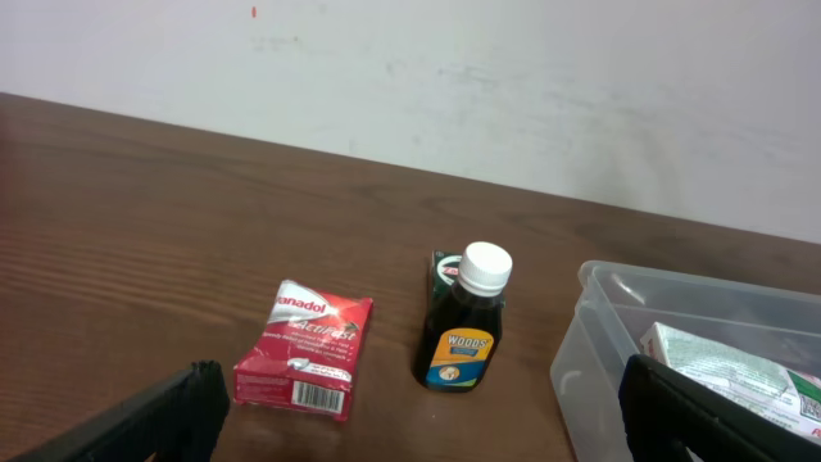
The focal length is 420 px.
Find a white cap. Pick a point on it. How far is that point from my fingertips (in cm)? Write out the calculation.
Where the fingertips would meet: pixel (409, 379), depth ≈ 9.5 cm
White cap: pixel (485, 265), depth ≈ 24.5 cm
Ahead = object depth - fingertip depth = 24.5 - 9.5 = 15.0 cm
Right of the fingertips ≈ 4.3 cm
Down from the fingertips ≈ -1.5 cm
Distance = √(ahead² + right² + down²) = √(15.0² + 4.3² + (-1.5)²) = 15.7 cm
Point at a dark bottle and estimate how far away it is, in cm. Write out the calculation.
Pixel: (463, 321)
Edge pixels: (434, 303), (501, 335)
Size in the image = √((501 - 434)² + (335 - 303)²) = 74 px
Actual size ≈ 4.8 cm
Depth = focal length · actual size / size in the image = 420 · 4.8 / 74 = 27.2 cm
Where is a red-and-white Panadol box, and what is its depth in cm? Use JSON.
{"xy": [295, 372], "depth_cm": 24.5}
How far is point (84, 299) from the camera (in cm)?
30.1
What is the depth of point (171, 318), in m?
0.30
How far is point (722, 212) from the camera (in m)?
0.64
